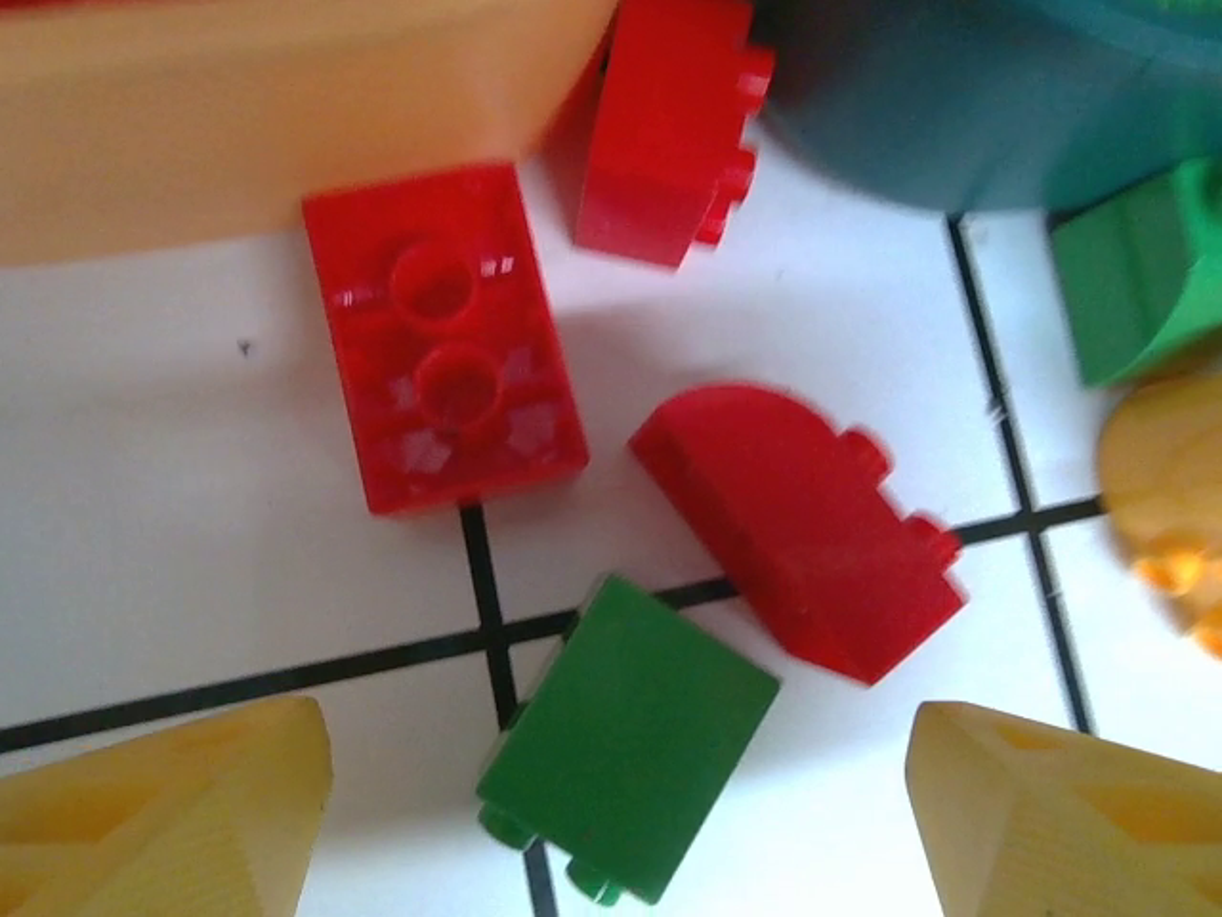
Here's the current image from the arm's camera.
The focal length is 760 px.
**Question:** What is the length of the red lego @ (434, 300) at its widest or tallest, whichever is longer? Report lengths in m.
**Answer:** About 0.048 m

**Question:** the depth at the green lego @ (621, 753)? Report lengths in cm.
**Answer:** About 11.1 cm

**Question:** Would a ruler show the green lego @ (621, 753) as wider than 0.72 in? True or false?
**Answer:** True

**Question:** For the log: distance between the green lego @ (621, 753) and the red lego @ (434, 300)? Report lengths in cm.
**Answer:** About 7.2 cm

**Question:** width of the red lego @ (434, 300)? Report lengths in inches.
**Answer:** About 1.2 in

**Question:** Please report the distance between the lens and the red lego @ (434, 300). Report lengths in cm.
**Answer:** About 11.1 cm

